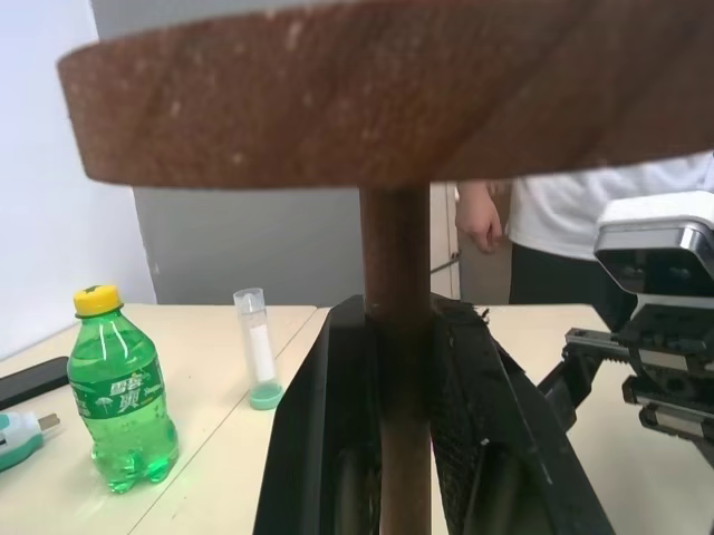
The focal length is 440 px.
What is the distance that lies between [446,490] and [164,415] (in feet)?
1.097

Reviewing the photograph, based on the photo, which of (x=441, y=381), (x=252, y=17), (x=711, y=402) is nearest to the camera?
(x=252, y=17)

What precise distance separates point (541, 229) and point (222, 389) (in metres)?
0.637

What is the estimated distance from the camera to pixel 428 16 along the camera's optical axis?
46mm

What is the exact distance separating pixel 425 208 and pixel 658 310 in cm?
16.4

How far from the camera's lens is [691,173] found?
2.373 ft

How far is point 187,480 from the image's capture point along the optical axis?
0.336 meters

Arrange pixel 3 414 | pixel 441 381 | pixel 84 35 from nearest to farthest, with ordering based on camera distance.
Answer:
1. pixel 441 381
2. pixel 3 414
3. pixel 84 35

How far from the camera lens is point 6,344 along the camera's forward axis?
61.9 centimetres

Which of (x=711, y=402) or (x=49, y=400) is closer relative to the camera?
(x=711, y=402)

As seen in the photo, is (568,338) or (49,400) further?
(49,400)

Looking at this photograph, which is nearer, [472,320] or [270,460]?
[270,460]

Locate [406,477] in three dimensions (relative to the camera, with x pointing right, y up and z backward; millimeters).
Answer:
(10, -42, -89)

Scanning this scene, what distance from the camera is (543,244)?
821 mm

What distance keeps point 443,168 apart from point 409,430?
0.055m

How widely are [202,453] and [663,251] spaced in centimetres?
35.7

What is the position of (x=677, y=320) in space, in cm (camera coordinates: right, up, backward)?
(13.1, -2.1, -17.7)

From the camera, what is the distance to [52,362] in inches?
22.29

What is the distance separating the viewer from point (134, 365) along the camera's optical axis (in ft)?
1.053

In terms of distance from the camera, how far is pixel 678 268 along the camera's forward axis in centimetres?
16.6

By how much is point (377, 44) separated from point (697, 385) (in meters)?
0.195

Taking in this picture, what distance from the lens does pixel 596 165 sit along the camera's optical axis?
0.163ft

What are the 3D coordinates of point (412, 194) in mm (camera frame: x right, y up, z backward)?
(9, 12, -73)
